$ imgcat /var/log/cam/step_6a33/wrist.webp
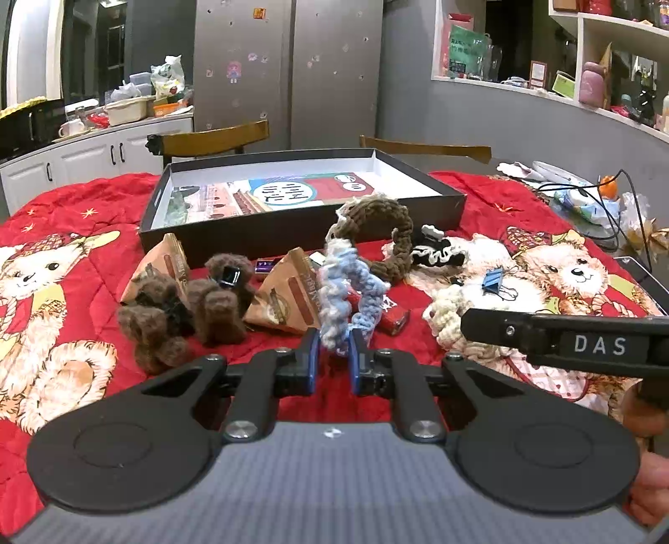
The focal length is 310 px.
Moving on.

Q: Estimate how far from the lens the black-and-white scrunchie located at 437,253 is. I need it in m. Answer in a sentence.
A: The range from the camera to the black-and-white scrunchie located at 437,253 is 0.244 m.
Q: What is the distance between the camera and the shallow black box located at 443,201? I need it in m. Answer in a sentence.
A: The distance between the lens and the shallow black box located at 443,201 is 0.309 m.
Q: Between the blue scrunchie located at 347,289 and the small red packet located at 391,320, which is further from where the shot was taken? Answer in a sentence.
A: Between the small red packet located at 391,320 and the blue scrunchie located at 347,289, the greater distance from the camera belongs to the small red packet.
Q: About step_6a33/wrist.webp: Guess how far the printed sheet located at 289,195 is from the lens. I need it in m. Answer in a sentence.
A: The estimated depth of the printed sheet located at 289,195 from the camera is 0.380 m.
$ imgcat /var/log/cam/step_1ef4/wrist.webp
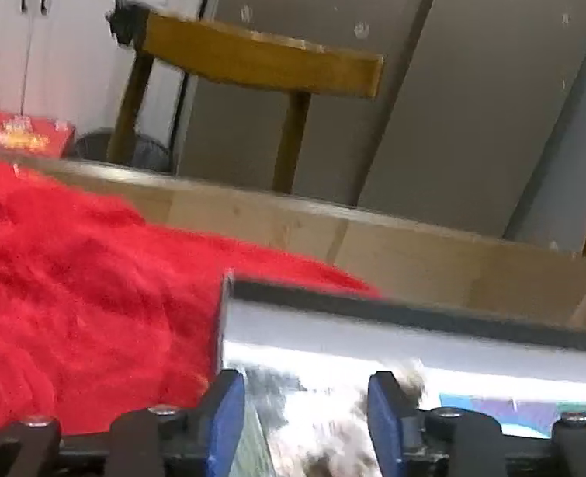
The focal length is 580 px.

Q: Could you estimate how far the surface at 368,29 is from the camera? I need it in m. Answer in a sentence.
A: The surface at 368,29 appears at a camera distance of 1.241 m.
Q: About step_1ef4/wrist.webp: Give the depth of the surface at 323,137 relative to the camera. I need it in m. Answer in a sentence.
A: The surface at 323,137 sits 1.367 m from the camera.
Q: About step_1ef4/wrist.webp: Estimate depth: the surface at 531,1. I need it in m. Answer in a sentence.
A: The distance from the camera to the surface at 531,1 is 1.249 m.
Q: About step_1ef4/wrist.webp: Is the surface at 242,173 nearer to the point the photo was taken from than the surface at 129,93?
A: no
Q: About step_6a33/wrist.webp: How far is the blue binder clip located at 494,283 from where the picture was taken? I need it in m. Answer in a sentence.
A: In camera coordinates, the blue binder clip located at 494,283 has a depth of 0.240 m.
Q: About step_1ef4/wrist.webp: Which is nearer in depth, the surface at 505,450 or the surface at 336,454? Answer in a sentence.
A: Between the surface at 505,450 and the surface at 336,454, the lens is nearest to the surface at 505,450.
